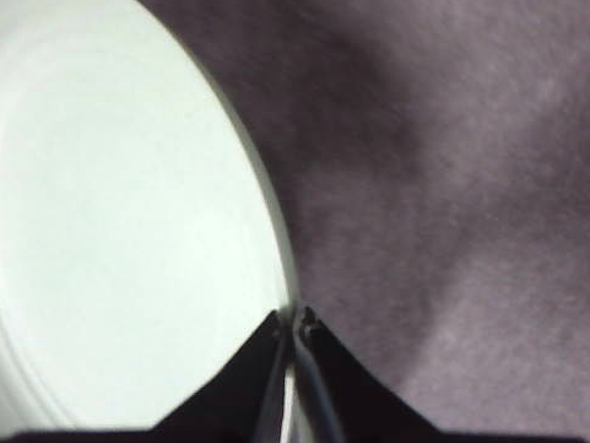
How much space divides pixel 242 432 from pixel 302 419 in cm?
3.3

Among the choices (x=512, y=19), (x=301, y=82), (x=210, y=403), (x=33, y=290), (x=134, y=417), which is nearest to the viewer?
(x=210, y=403)

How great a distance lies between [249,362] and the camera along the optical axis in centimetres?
10.1

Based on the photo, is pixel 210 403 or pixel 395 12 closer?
pixel 210 403

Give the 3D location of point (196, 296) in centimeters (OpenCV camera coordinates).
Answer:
(-3.1, 2.4, 17.7)

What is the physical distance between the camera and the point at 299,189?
0.184 metres

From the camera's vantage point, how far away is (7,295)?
0.762 ft

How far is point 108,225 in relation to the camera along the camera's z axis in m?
0.194

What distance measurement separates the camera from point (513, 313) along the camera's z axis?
16.2cm

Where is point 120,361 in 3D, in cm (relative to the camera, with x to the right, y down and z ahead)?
(-6.4, 5.2, 20.4)

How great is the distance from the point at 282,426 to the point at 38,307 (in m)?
0.149

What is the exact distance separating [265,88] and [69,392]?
143 millimetres

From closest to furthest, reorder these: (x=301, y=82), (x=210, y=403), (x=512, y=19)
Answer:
(x=210, y=403) < (x=512, y=19) < (x=301, y=82)

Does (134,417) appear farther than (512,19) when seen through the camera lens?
Yes

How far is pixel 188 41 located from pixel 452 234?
4.36 inches

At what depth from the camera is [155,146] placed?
17.2 centimetres

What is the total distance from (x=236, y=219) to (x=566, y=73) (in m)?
0.097

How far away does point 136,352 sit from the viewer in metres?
0.199

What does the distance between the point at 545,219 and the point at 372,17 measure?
0.076m

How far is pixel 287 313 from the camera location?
125 mm

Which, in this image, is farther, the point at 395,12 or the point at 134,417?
the point at 134,417

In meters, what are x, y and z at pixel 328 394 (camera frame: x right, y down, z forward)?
(0.005, 0.028, 0.090)

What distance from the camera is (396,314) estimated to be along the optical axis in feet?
0.584
